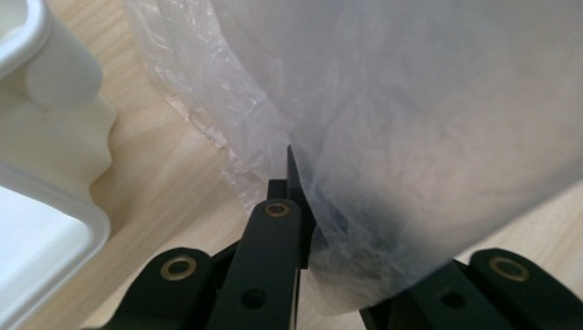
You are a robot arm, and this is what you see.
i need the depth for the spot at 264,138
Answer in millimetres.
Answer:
About 112 mm from the camera.
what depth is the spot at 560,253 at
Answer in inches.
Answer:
It's 5.4 in away.
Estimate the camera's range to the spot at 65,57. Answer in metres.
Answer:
Approximately 0.067 m.
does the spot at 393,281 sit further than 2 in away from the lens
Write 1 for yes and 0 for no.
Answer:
1
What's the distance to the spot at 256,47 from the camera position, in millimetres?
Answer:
126 mm, roughly.
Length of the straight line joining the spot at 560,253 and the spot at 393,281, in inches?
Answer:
About 5.1 in, straight-line.
